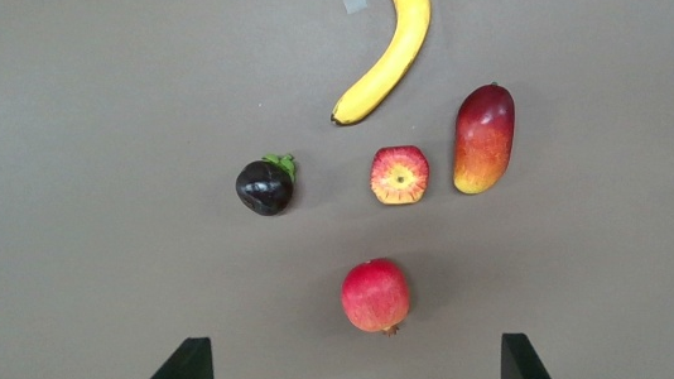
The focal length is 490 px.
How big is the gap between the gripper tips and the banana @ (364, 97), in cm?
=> Around 38.7 cm.
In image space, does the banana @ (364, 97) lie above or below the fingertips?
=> Above.
